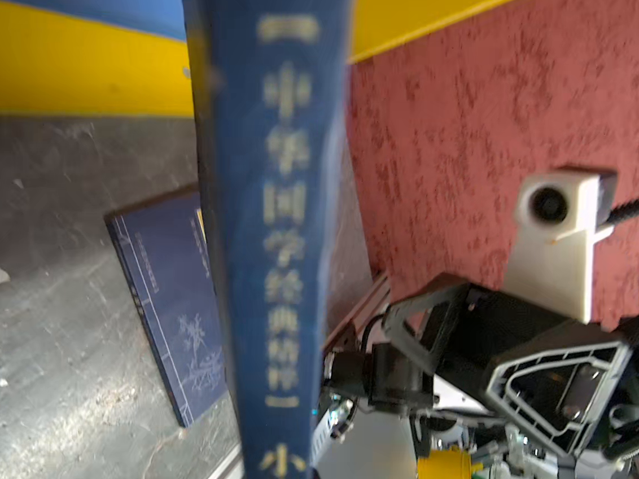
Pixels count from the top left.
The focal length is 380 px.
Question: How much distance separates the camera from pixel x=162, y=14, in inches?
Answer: About 7.3in.

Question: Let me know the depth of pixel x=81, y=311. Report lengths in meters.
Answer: Approximately 0.265m.

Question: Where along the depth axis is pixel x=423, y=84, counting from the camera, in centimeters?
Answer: Estimated at 72.5cm.

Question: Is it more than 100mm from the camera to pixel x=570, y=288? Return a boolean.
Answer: True

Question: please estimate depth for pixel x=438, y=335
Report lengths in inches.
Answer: Depth: 10.3in.

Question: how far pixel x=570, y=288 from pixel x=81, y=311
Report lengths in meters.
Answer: It comes to 0.328m.

